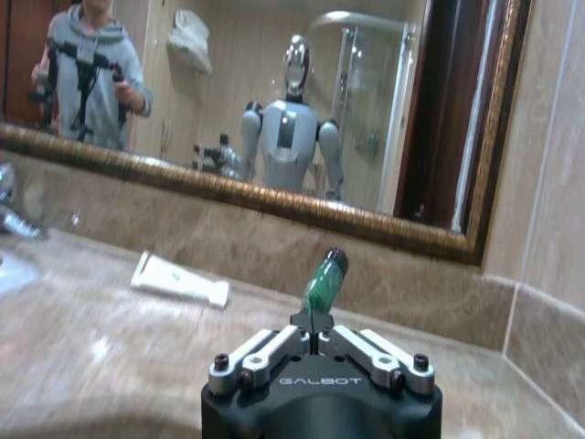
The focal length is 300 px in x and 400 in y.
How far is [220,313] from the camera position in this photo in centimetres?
53.9

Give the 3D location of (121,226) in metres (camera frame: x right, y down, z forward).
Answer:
(-0.417, 0.001, 0.715)

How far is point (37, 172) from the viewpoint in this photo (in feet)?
2.394

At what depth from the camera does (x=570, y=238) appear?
1.755 ft

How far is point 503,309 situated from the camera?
0.637 meters

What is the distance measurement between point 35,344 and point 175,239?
1.158ft

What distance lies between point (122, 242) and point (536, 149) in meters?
0.946

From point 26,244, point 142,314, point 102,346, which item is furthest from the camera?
point 26,244

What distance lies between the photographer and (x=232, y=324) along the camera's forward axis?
51.1 centimetres

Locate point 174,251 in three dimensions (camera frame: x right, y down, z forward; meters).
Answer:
(-0.284, 0.044, 0.705)

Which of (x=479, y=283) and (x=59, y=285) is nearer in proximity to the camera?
(x=59, y=285)

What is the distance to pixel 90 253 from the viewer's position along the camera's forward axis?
65.5 cm

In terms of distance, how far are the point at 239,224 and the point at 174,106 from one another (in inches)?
9.04

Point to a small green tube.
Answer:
(324, 279)

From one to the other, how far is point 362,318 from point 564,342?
34.7 cm

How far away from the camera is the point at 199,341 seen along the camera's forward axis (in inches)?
17.44

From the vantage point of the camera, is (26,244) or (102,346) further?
(26,244)

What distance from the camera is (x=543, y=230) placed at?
0.599m
